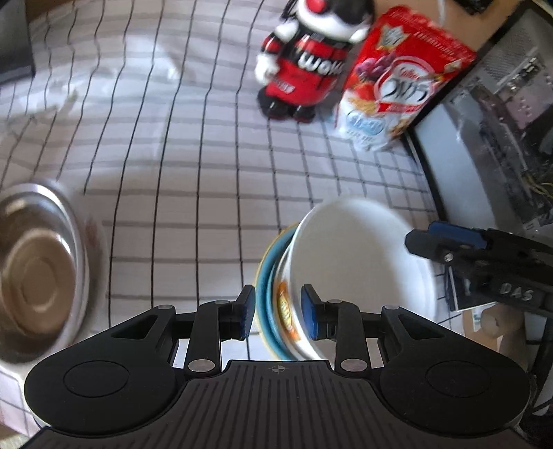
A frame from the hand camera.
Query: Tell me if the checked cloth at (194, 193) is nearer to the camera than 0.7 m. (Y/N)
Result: Y
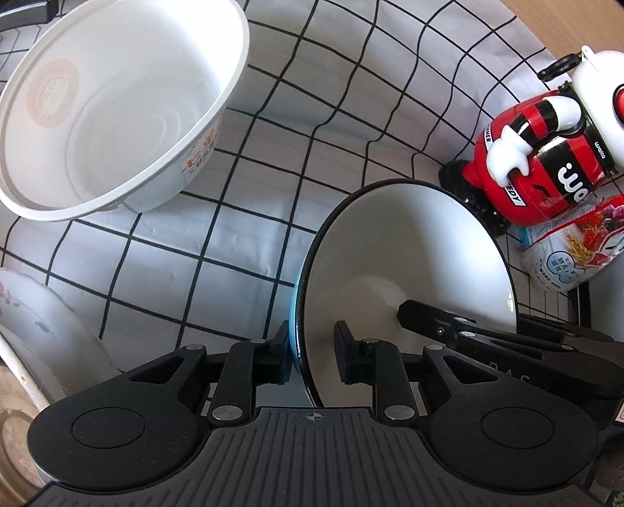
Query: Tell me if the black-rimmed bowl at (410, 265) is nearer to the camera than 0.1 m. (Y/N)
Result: N
